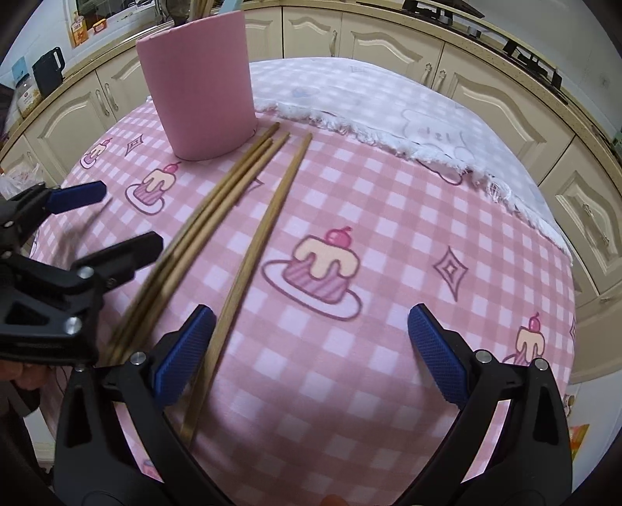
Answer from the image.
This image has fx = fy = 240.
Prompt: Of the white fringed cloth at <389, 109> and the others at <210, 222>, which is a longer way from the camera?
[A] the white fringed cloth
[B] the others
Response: A

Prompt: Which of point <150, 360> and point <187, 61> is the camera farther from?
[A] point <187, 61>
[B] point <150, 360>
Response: A

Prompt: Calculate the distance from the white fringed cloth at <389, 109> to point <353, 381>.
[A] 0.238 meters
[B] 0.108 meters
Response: A

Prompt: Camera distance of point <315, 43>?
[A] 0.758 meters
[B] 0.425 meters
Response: A

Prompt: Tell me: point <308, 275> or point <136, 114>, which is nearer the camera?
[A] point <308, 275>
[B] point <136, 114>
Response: A

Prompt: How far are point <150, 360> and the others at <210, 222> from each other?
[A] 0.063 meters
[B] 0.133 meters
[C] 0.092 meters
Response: C

